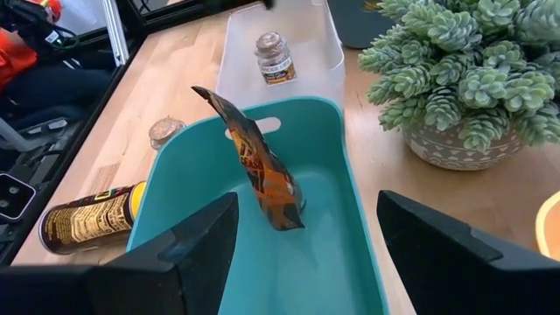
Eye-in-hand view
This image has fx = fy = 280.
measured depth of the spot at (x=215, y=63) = 457 mm.
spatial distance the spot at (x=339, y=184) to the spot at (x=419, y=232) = 165 mm.
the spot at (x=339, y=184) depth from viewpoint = 243 mm.
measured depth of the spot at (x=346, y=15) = 330 mm.
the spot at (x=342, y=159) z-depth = 218 mm.
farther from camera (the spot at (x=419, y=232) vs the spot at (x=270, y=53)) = The spot at (x=270, y=53).
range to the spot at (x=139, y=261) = 59 mm.
